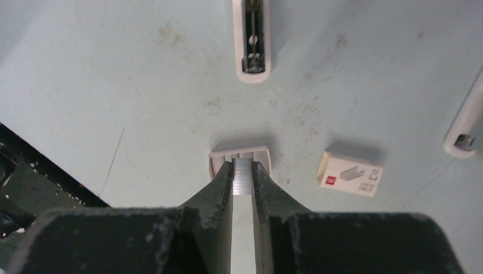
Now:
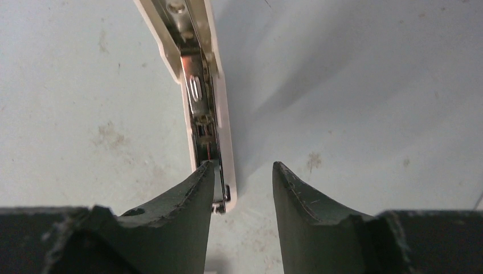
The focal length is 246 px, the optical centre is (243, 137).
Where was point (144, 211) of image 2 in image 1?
on the gripper
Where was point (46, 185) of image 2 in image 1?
[121, 85]
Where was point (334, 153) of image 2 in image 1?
[357, 32]
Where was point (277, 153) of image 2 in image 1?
[309, 37]
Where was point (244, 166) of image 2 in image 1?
[282, 51]
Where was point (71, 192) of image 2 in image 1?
[142, 89]
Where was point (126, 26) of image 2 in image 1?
out of view
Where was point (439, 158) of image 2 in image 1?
[449, 28]
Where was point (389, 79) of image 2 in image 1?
out of view
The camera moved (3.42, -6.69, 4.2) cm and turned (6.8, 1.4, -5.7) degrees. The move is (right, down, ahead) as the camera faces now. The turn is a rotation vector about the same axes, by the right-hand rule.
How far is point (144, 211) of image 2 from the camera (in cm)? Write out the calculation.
Match in image 1: it moves with the camera, so can't triangulate
Depth by eye ≈ 7.7 cm
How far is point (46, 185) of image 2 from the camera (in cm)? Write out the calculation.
Match in image 1: (121, 85)
Lens distortion: small
Corrected for the turn = (121, 85) rotated by (-6.8, -1.4, 5.7) degrees = (120, 102)
Shift in y = 102 − 185 = -83 px
Pixels from centre = 102 − 137 = -35 px
Depth = (focal length × move down − pixels from centre × move ahead) ÷ shift = (246 × (-6.69) − (-35) × 4.2) ÷ (-83) = (-1645.74 − (-147)) ÷ (-83) = -1498.74 ÷ (-83) = 18.1 cm
